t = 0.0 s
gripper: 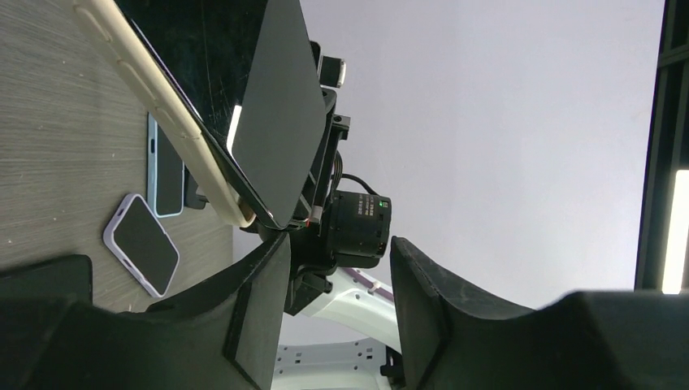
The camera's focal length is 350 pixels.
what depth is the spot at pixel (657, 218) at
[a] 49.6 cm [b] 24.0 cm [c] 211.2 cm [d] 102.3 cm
c
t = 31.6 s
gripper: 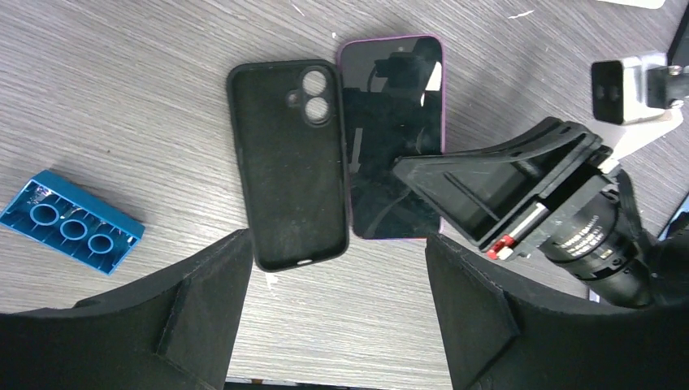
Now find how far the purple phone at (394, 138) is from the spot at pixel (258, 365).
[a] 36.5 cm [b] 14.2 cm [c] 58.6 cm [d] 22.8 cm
d
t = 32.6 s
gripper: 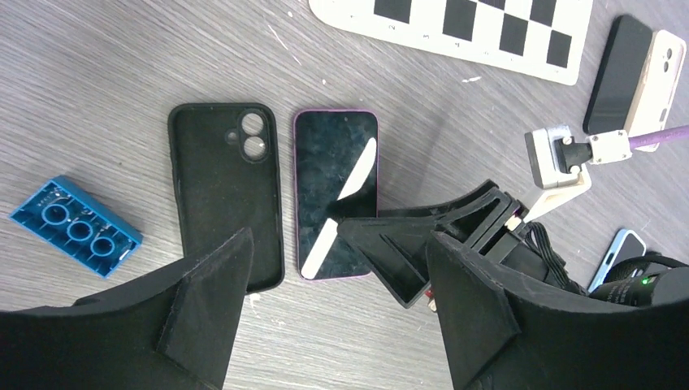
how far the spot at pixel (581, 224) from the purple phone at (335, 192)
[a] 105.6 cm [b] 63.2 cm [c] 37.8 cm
c
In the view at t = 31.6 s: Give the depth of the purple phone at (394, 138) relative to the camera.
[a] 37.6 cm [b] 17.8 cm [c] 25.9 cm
c
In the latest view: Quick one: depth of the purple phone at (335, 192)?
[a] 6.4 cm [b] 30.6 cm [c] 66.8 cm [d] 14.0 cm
b
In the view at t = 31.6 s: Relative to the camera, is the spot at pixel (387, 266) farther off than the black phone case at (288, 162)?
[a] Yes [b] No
a
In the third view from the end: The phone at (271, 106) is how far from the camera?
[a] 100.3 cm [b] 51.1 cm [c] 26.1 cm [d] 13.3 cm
d
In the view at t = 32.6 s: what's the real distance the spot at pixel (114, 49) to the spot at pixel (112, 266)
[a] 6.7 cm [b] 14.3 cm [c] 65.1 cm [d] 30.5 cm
b
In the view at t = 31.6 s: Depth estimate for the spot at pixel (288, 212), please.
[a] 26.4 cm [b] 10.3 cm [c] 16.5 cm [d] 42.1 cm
a
